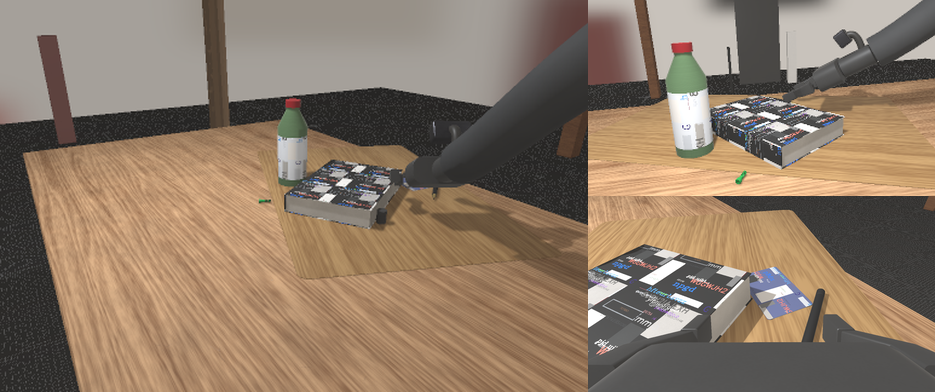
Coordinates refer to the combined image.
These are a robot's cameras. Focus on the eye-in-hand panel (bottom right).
point-to-point distance the pen at (813,316)–the card at (776,293) ... 6 cm
further back: the card at (776,293) or the book at (659,296) ... the card
distance from camera to the pen at (813,316) ... 20 cm
the spot at (648,293) camera distance ... 19 cm
